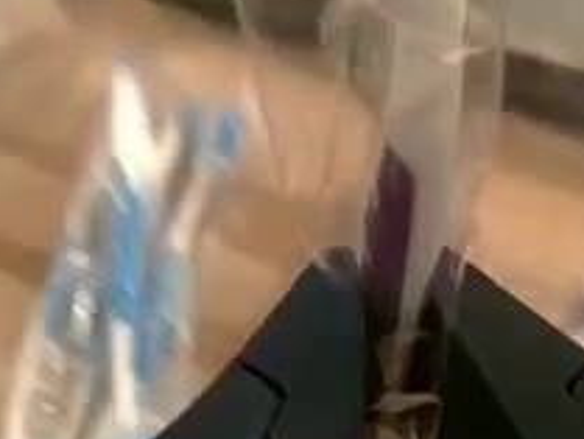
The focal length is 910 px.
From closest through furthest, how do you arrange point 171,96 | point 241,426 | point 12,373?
point 241,426
point 12,373
point 171,96

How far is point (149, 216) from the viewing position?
1.063 ft

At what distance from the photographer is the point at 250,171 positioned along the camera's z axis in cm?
34.5

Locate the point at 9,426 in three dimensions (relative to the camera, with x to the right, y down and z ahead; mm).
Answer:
(-92, 66, 305)

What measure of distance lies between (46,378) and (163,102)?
4.62 inches

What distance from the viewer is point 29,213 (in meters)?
0.355

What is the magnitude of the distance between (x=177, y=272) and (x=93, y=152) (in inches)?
2.93

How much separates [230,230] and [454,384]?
10.14 inches

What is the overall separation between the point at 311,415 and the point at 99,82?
0.335 m

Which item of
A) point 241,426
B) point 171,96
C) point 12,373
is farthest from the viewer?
point 171,96

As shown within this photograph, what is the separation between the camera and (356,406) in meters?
0.069

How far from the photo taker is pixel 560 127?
1.101ft

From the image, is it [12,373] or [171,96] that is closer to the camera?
[12,373]

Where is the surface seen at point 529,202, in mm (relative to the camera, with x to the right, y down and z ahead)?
(85, -7, 323)

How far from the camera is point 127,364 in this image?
0.298 m

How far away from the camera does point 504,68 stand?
1.119ft

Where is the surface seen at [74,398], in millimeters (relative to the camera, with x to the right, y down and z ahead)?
(-69, 56, 297)

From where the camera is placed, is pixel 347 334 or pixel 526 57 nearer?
pixel 347 334

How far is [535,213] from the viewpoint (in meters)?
0.319

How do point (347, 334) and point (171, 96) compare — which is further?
point (171, 96)

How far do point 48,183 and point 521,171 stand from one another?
183 mm

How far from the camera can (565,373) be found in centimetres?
7.2
